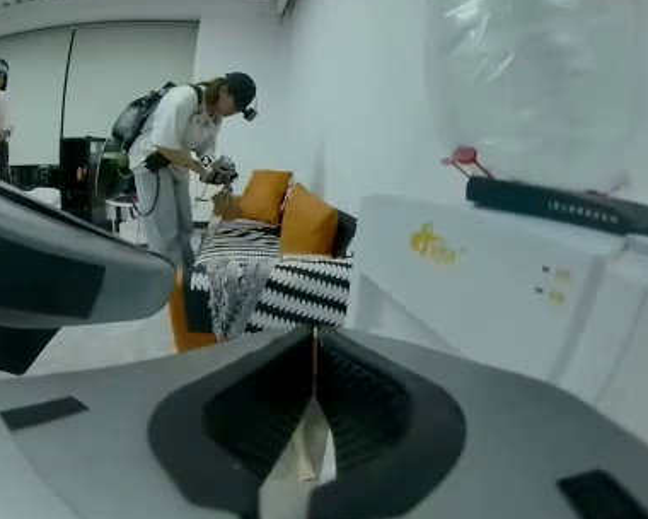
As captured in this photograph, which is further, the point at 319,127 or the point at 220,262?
the point at 319,127

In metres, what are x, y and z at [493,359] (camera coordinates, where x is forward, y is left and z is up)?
(0.167, -0.120, -0.077)

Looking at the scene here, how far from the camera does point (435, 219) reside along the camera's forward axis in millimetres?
207

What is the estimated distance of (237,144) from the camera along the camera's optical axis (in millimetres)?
2572

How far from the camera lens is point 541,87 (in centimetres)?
13.4

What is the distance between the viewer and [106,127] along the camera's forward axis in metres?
2.202

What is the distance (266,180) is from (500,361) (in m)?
2.145

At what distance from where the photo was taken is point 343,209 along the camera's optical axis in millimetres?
1200

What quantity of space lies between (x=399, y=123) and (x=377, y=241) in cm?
63.0

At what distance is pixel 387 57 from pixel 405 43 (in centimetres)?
11.1

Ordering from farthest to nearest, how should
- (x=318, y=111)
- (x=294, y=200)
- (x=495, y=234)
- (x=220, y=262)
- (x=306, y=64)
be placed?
(x=306, y=64) > (x=318, y=111) > (x=294, y=200) > (x=220, y=262) > (x=495, y=234)

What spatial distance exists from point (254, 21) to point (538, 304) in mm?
3428

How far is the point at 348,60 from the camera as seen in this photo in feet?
3.290

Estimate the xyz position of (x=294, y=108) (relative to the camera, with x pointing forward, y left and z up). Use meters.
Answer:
(2.015, 0.272, 1.338)

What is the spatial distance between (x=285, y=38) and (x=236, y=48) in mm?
592

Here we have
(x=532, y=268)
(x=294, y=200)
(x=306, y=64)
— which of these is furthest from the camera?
(x=306, y=64)

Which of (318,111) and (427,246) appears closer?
(427,246)

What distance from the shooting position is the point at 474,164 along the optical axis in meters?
0.216

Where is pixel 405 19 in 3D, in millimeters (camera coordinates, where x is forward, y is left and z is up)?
(595, -281, 778)

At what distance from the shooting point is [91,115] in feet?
6.851

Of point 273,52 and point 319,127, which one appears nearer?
point 319,127

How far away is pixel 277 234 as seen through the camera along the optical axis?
1697 mm

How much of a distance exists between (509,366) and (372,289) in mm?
204
